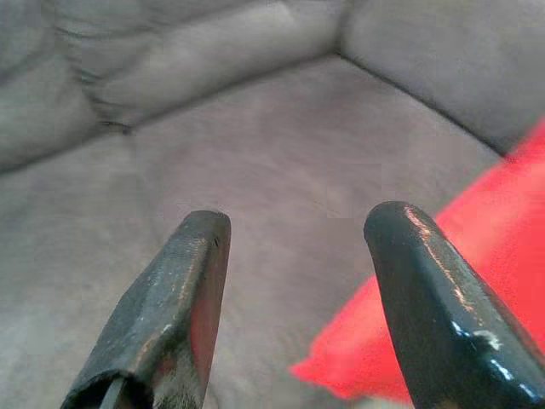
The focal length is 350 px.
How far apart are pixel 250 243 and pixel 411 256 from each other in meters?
0.339

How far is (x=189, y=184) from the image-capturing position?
1.587 ft

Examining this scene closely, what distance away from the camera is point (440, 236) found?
0.248 feet

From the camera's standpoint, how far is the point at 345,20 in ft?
2.204

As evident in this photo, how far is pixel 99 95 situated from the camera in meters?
0.594

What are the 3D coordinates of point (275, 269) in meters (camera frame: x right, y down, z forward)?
(-0.001, 0.071, 0.382)

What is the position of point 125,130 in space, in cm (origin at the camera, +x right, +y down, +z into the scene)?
(-27.7, -13.7, 63.1)

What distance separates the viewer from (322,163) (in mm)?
473

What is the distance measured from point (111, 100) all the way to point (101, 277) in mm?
348

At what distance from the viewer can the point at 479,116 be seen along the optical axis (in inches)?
19.47

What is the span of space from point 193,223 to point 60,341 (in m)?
0.359

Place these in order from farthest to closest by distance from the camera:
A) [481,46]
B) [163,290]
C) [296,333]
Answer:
1. [481,46]
2. [296,333]
3. [163,290]

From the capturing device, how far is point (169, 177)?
0.503 meters

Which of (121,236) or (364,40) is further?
(364,40)

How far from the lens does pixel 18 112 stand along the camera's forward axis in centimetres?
54.0

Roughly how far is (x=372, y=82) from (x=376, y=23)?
12.3cm

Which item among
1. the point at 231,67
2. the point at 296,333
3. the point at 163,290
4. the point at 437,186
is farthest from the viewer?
the point at 231,67

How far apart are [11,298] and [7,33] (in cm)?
38.9

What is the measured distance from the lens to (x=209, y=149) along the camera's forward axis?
0.527 m

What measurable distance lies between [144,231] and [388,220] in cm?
40.3

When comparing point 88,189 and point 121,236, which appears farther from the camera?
point 88,189

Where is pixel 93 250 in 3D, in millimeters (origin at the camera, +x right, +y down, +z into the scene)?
(-225, 55, 422)

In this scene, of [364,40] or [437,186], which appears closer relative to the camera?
[437,186]
